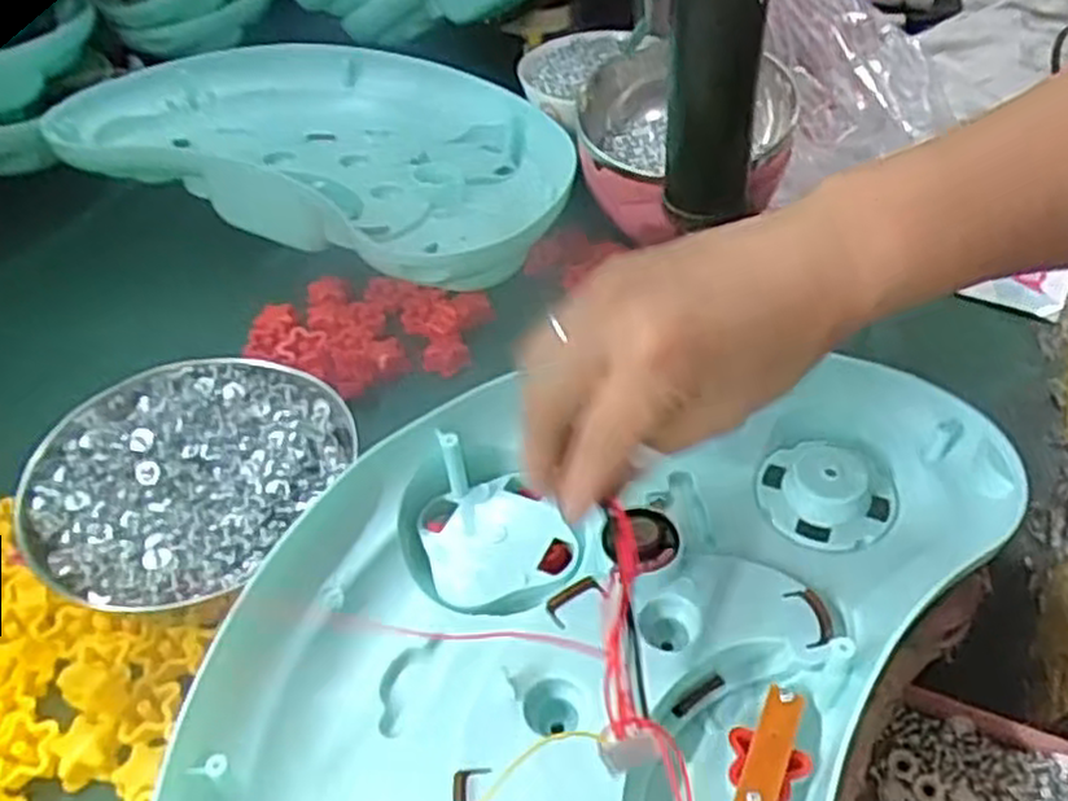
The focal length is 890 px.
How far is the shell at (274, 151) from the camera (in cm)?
58.0
